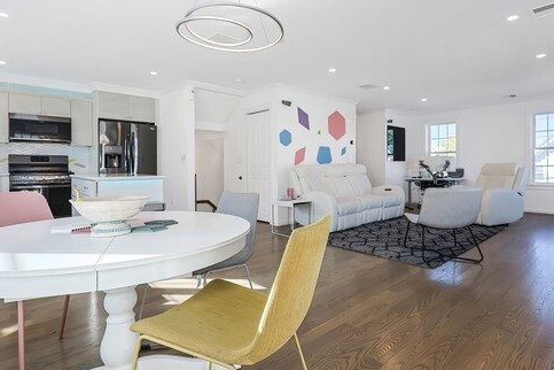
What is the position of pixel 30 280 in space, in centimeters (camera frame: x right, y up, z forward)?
(-73, -29, 105)

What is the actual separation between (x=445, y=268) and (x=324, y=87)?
380cm

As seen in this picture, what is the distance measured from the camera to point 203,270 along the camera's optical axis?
2.04m

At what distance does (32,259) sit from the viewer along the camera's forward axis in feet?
3.82

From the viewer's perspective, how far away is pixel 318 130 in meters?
6.27

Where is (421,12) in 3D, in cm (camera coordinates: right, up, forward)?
(135, 161, 280)

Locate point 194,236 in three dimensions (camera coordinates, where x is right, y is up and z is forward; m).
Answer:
(-0.35, -0.22, 1.45)

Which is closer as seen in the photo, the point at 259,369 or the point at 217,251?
the point at 217,251

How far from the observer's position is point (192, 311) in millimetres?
1330

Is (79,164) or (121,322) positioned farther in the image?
(79,164)

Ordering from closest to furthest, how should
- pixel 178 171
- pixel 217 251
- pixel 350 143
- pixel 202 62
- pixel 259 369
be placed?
pixel 217 251 < pixel 259 369 < pixel 202 62 < pixel 178 171 < pixel 350 143

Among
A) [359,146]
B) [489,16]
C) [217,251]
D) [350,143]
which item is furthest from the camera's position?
[359,146]

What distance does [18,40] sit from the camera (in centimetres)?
385

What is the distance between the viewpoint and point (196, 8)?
6.44ft

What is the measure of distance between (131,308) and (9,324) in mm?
1381

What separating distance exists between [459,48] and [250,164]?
3.88 m

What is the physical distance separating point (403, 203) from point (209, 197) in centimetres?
444

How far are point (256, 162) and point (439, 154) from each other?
503cm

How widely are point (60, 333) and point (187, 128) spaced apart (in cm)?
380

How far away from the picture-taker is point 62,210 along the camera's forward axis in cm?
562

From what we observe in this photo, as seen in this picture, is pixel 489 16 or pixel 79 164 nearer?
pixel 489 16

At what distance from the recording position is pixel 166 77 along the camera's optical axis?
5198 millimetres

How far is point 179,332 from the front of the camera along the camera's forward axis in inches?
45.5
